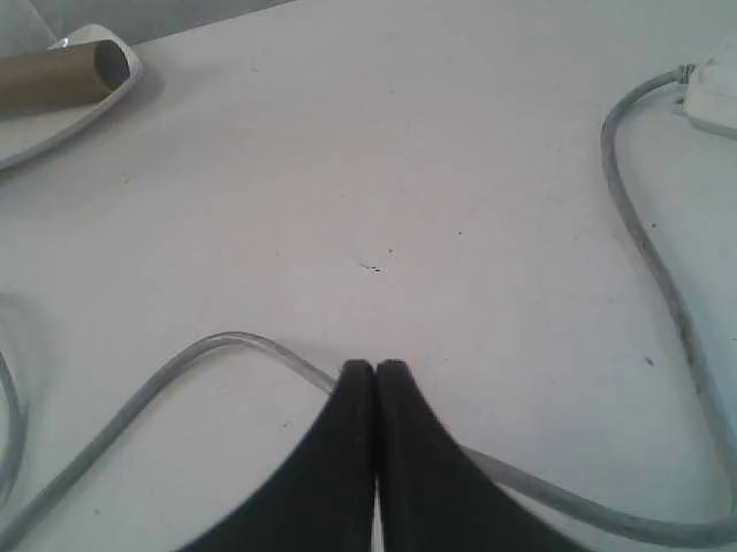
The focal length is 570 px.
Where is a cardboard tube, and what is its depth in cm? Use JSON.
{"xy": [73, 75], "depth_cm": 52.9}
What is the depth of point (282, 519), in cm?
6.5
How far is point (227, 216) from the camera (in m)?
0.393
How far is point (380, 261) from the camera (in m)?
0.326
